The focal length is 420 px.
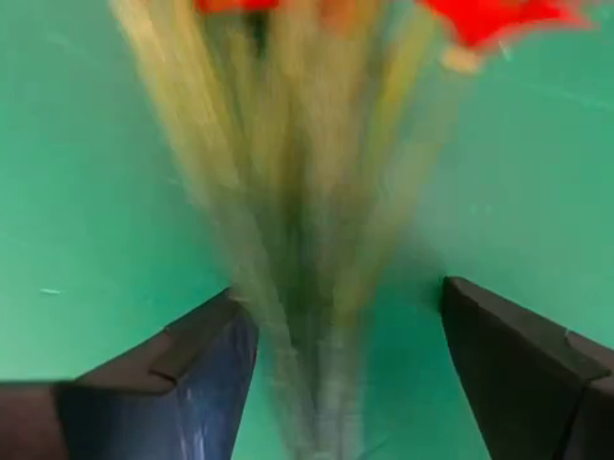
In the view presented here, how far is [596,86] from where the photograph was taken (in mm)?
102

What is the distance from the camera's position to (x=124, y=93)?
0.10 meters

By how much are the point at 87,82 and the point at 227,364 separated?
3.07 inches

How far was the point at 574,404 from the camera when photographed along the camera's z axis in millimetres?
60

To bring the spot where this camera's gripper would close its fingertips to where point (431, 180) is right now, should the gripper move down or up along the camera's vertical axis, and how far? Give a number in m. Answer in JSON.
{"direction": "up", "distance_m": 0.031}

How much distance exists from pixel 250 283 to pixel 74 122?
0.06 metres

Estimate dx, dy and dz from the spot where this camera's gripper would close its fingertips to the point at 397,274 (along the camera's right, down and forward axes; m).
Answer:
(0.010, -0.007, -0.006)

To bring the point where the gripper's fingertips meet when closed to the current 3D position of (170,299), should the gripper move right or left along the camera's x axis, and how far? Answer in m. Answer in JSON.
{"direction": "left", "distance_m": 0.046}

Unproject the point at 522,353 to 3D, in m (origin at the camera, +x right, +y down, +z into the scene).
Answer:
(0.038, 0.022, 0.072)

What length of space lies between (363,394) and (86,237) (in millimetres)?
80

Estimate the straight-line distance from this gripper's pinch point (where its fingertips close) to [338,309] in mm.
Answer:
11

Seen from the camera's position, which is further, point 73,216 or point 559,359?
point 73,216

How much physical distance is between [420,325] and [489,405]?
25 millimetres

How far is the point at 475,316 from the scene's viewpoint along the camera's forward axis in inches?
3.43

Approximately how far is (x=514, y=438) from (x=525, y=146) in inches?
2.69

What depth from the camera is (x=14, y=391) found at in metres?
0.03

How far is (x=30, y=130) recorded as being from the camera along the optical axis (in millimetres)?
103

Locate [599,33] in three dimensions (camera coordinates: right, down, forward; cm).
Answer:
(7.4, -5.0, 10.2)

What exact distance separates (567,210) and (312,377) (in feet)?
0.25

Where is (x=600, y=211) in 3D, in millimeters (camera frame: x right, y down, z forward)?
(75, -5, 103)

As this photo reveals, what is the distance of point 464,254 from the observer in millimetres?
104

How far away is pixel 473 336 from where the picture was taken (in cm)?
8.8

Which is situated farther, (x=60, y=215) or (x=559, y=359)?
(x=60, y=215)

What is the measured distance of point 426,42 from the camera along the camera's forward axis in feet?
0.33

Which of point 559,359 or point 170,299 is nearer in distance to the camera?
point 559,359
